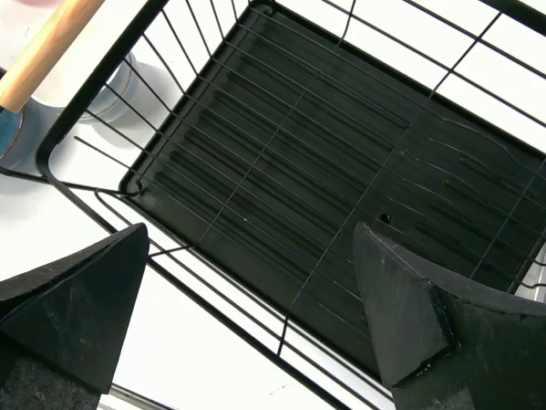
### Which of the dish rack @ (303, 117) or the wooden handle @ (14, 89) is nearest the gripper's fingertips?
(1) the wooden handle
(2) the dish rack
1

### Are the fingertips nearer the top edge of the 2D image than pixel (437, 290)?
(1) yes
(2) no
1

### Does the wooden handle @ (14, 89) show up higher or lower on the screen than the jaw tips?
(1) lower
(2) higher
2

